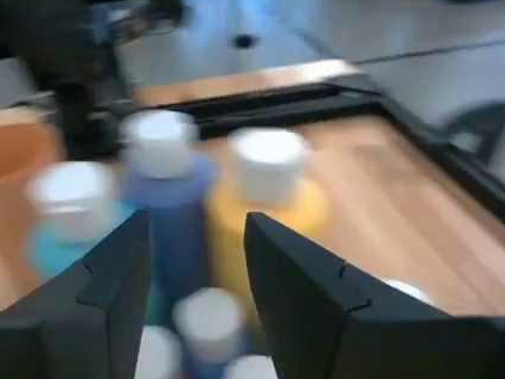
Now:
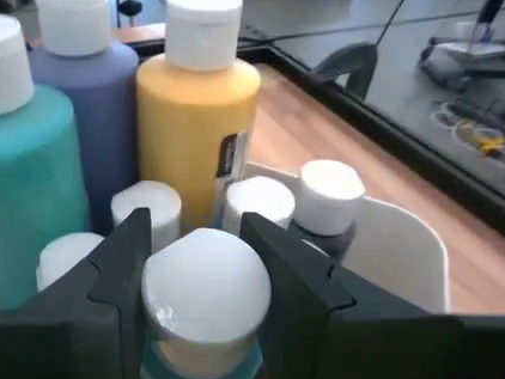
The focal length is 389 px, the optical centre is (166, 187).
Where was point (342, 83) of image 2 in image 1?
[466, 145]
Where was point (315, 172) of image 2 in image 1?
hidden
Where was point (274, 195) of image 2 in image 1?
hidden
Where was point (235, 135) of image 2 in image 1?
hidden
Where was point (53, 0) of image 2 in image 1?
[144, 140]
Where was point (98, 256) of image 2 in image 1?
on the gripper
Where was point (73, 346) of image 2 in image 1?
on the gripper
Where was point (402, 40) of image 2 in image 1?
out of view
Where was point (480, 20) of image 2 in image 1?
out of view
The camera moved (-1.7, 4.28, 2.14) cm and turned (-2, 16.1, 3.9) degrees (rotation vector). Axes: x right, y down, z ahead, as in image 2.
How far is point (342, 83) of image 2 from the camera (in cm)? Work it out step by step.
In image 1: (466, 145)
Lens distortion: small
Without the rotation = (466, 145) rotated by (2, -16.1, -3.9) degrees = (317, 124)
Disparity in y = 124 − 83 = 41 px
Pixels from centre = 124 − 187 = -63 px
Depth = (focal length × move down − pixels from centre × move ahead) / disparity = (389 × 4.28 − (-63) × 2.14) / 41 = (1664.92 − (-134.82)) / 41 = 1799.74 / 41 = 43.9 cm
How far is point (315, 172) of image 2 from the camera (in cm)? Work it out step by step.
In image 1: hidden, so can't triangulate
Depth by eye ≈ 16.4 cm
